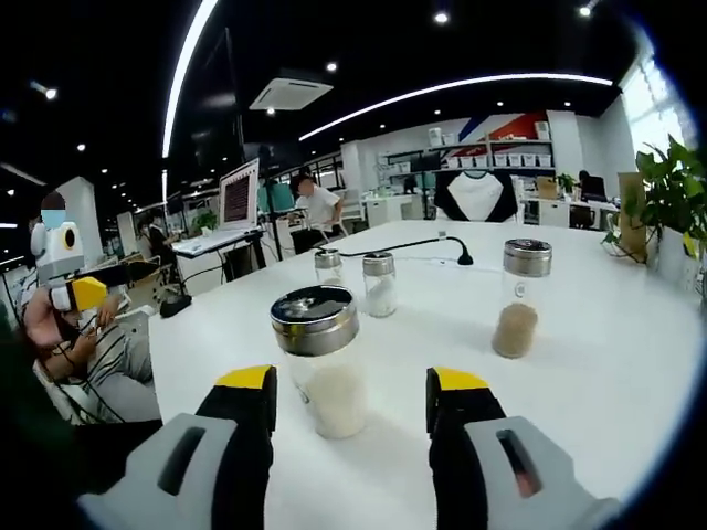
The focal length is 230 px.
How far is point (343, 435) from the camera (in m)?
0.15
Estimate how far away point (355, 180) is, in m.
6.06
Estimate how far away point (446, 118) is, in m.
4.33
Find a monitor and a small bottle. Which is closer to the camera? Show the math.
Monitor: at (239, 184), depth ≈ 77.1 cm
Small bottle: at (379, 265), depth ≈ 31.6 cm
Comparison: 31.6 < 77.1
Closer to the camera: small bottle
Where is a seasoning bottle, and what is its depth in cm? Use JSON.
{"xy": [315, 319], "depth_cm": 11.9}
